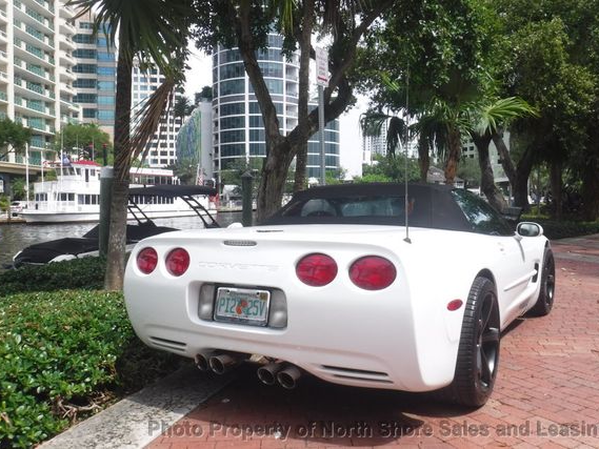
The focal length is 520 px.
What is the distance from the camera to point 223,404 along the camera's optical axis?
313cm

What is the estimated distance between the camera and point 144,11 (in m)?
4.64

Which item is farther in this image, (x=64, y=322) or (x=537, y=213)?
(x=537, y=213)

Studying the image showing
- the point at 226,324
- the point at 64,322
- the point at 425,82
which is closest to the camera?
the point at 226,324

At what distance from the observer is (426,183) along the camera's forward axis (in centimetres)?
383

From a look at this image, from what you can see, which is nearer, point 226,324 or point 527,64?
point 226,324

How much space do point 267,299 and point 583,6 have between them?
14582mm

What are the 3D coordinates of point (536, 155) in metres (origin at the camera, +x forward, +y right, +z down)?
(17.66, 8.06, -2.36)

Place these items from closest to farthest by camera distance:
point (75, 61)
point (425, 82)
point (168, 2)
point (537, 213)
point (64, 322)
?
point (64, 322) < point (168, 2) < point (425, 82) < point (537, 213) < point (75, 61)

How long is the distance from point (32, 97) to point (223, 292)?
69213mm

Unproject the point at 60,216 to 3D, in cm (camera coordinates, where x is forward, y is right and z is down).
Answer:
(3673, -1663, -59)

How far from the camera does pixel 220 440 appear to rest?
2.68 metres

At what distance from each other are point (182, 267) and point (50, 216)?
3730cm

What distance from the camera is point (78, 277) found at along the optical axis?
647 centimetres

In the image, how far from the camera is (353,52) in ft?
22.6

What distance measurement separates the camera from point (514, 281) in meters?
3.88

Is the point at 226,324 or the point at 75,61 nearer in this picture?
the point at 226,324

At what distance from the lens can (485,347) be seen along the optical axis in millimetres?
3194

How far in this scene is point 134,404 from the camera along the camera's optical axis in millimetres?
3089

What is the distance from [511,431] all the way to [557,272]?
268 inches

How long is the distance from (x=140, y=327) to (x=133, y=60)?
10.1 ft

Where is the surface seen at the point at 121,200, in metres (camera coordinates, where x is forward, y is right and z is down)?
(5.34, -1.80, -0.25)

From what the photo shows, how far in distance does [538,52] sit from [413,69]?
6.77m
